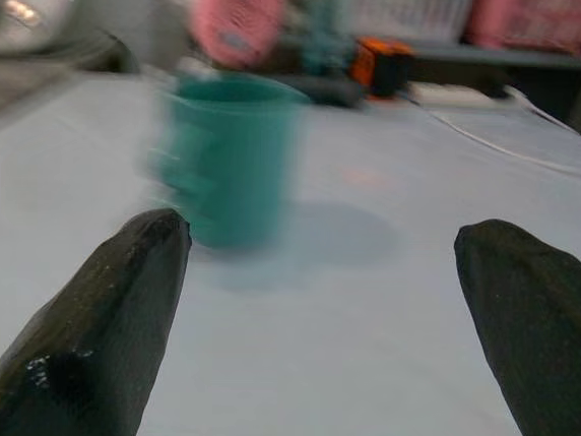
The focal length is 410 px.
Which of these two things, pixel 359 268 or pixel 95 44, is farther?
pixel 95 44

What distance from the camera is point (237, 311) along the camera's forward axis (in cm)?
21.8

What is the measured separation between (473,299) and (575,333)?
32 mm

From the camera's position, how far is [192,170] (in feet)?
0.720

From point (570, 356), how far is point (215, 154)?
0.589ft

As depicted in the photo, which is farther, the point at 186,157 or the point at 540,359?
the point at 186,157

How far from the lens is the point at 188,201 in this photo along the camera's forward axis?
0.751 ft

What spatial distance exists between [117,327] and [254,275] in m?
0.183

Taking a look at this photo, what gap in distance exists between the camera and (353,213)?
0.327 metres

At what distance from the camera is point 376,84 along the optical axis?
63.2 centimetres

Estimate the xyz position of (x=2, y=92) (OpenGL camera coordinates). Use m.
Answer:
(-0.372, 0.161, -0.517)

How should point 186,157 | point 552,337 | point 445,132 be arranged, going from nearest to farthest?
point 552,337 < point 186,157 < point 445,132

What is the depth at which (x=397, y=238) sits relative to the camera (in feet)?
0.986

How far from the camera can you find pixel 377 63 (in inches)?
24.37

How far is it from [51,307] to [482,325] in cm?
8.4

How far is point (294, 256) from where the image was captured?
0.874 ft

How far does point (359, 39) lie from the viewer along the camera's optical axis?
0.661 meters

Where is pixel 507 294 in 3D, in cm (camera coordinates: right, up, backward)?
(4.2, -1.5, -8.1)

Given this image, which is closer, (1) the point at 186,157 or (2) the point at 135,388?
(2) the point at 135,388

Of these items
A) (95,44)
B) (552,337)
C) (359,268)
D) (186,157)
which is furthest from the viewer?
(95,44)

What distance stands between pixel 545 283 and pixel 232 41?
613 millimetres

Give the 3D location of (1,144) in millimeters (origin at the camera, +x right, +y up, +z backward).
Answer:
(-274, 69, -381)
